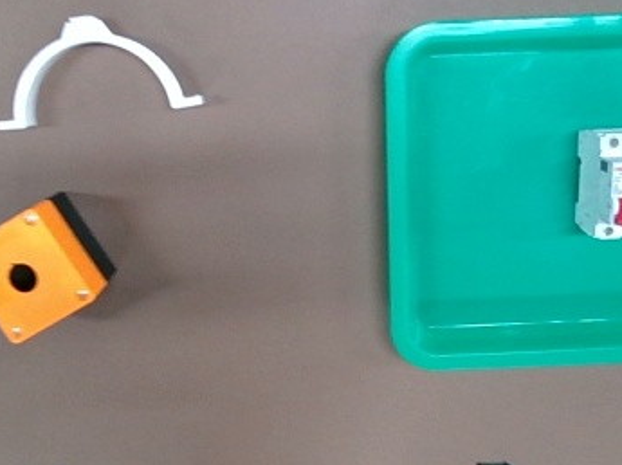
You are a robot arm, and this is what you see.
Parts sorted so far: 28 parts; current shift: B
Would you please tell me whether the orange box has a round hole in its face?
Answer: Yes, there is a dark round hole in the face of the orange box.
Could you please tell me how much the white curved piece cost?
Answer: I'm afraid the photo doesn't show what the white curved piece cost, so I can't tell.
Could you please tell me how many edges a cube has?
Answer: A cube has twelve edges.
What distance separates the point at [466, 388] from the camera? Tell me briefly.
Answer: Close to 57.8 cm.
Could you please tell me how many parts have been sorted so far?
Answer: 28 parts
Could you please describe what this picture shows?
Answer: A brown surface holds a white arched piece, an orange and black box with a round hole, and a green tray with a small pale grey and white device inside, partly cut off at the right edge.
